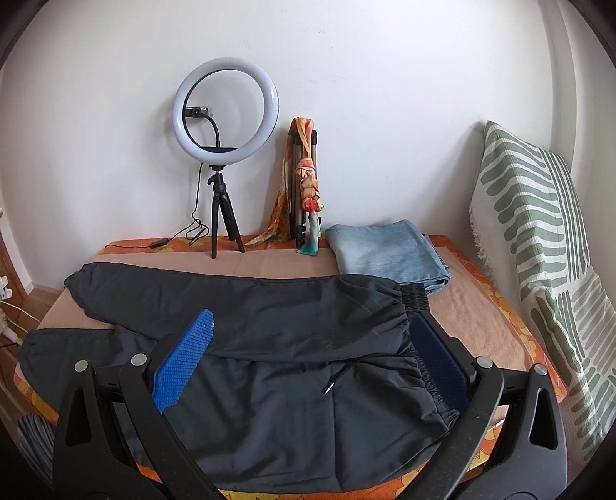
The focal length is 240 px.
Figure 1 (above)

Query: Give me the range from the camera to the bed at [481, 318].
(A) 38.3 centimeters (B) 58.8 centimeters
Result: A
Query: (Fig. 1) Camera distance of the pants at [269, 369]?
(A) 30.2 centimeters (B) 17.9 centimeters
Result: A
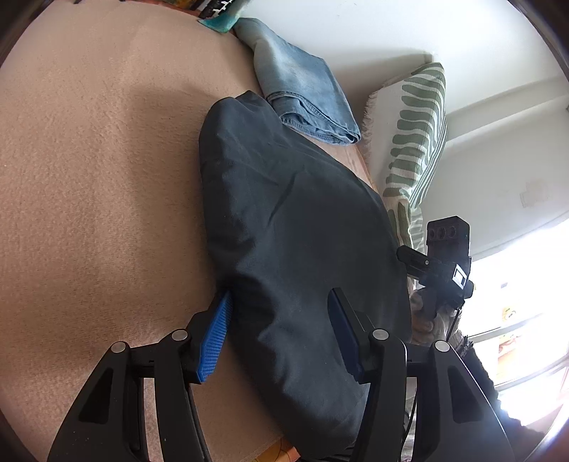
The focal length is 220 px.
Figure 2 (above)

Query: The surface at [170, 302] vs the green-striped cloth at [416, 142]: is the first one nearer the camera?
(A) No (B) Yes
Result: B
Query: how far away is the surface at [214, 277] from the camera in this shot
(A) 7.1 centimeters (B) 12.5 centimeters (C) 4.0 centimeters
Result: B
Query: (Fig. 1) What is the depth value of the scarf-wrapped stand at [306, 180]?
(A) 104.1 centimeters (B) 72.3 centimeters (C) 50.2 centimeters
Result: C
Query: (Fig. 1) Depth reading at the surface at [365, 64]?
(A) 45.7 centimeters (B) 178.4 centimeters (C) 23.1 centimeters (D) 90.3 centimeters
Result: A
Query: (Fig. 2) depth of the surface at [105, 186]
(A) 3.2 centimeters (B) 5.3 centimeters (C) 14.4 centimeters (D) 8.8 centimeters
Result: D
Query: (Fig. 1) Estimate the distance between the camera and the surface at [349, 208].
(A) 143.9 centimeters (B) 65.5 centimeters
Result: B
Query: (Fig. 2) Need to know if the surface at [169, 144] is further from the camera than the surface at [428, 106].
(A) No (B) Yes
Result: A
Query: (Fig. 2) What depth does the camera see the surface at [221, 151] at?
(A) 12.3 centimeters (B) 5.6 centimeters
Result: A
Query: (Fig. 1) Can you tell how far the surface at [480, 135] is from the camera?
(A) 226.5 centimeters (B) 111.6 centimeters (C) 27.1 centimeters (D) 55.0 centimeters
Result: D
